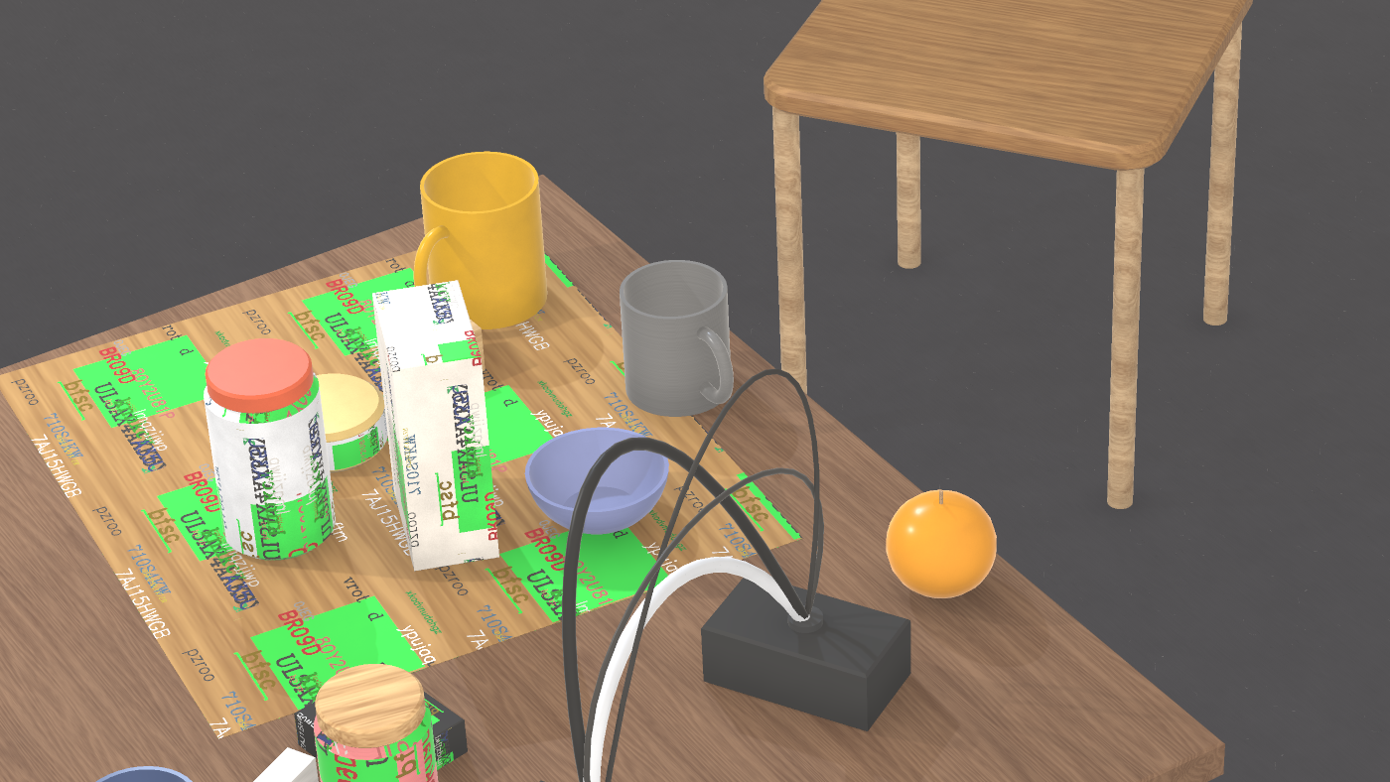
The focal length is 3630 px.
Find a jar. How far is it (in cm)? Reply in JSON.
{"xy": [374, 727], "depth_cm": 217.0}
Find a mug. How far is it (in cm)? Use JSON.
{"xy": [676, 337], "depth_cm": 263.7}
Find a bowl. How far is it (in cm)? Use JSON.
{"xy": [615, 490], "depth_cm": 259.8}
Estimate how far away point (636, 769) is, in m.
2.354
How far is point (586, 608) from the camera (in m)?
2.494
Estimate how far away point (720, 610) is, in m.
2.408
